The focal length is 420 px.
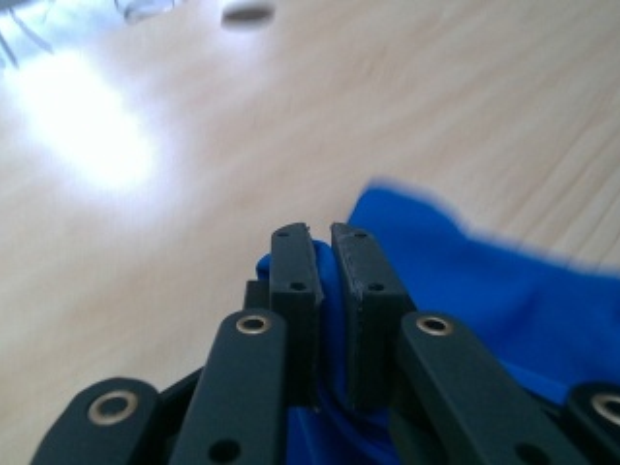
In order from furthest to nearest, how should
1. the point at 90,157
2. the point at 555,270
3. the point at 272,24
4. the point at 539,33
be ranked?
1. the point at 272,24
2. the point at 539,33
3. the point at 90,157
4. the point at 555,270

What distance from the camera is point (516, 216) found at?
207 mm

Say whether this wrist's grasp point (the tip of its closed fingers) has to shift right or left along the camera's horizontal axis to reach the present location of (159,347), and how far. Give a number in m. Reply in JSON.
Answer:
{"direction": "left", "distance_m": 0.064}

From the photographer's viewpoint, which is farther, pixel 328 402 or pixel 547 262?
pixel 547 262

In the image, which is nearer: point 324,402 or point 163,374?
point 324,402

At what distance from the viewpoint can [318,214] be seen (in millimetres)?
212

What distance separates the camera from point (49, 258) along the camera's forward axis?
199 millimetres

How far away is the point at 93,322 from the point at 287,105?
177 mm

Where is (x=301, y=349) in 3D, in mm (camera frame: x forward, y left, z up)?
(79, 2, -22)

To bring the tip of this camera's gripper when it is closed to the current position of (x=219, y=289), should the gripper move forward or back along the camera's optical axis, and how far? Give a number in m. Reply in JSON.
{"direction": "forward", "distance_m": 0.072}

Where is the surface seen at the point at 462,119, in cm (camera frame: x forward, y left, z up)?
(25.8, -9.1, 6.8)

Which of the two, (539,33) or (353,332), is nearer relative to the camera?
(353,332)

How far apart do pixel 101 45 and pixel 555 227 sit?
14.39 inches

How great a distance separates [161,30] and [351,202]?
26.9 centimetres

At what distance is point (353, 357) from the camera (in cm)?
7.8

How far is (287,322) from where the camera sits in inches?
3.11

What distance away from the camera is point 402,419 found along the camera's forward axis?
7.2cm

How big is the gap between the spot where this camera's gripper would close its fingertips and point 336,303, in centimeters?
2.6

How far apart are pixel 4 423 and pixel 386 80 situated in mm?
280

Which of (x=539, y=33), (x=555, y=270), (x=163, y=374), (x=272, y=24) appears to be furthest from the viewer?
(x=272, y=24)

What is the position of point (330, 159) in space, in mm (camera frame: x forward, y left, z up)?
(239, -11, 41)

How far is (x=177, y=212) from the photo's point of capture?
0.711 ft

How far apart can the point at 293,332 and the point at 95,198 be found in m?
0.191

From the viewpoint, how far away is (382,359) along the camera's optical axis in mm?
78

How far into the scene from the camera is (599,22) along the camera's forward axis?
32.9 centimetres

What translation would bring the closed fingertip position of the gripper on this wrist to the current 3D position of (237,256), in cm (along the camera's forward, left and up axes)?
(8.4, 3.7, -0.5)

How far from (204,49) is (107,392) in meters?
0.329
